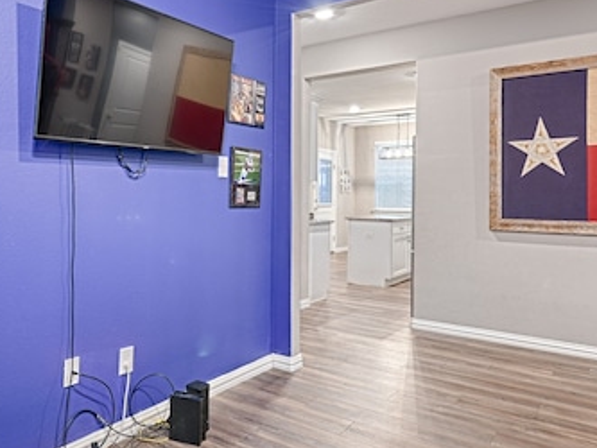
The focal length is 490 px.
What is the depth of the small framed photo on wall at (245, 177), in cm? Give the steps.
Endpoints: (246, 148), (244, 208)
Physical size ~ 38.4 cm
Size in pixels = sqrt((246 - 244)**2 + (208 - 148)**2) = 60 px
Distance from the camera = focal length * physical size / size in pixels = 490 * 38.4 / 60 = 313.6 cm
